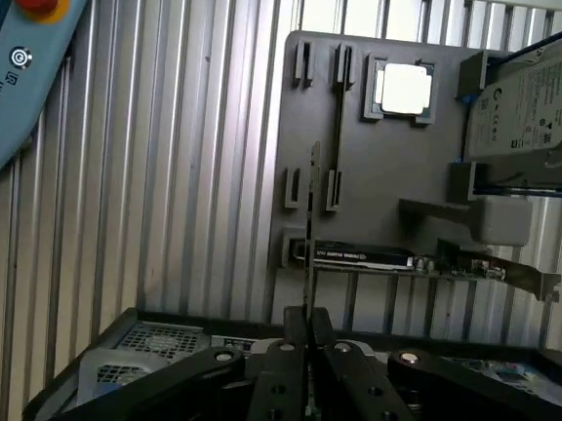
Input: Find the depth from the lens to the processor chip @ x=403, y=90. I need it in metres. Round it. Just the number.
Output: 0.34
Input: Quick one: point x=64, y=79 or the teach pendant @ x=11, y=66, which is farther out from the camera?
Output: point x=64, y=79
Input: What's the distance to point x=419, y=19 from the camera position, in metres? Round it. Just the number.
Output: 0.36
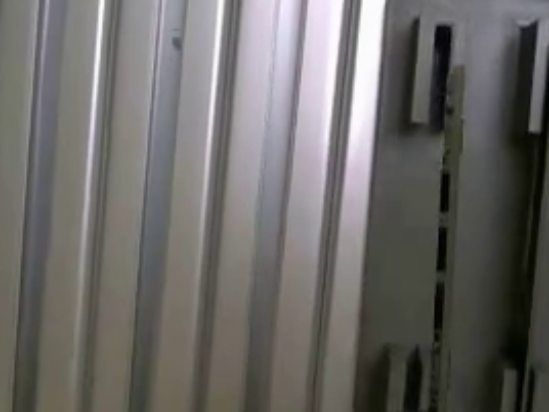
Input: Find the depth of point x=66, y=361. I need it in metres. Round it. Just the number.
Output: 0.29
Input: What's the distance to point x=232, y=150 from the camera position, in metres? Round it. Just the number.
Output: 0.28
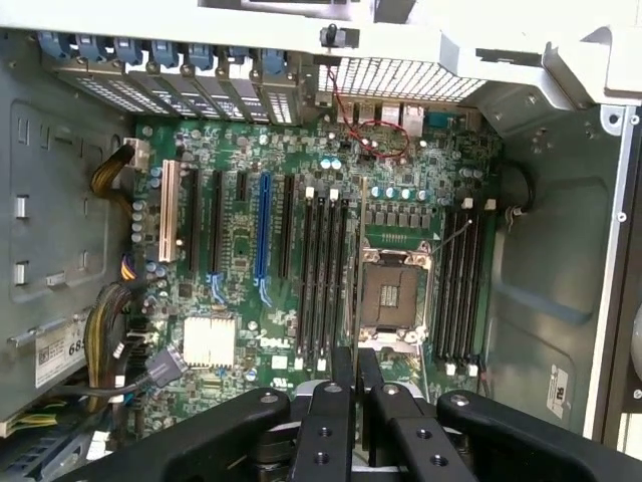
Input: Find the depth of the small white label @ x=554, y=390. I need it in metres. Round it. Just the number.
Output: 0.26
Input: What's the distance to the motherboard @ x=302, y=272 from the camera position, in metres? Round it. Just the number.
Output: 0.35
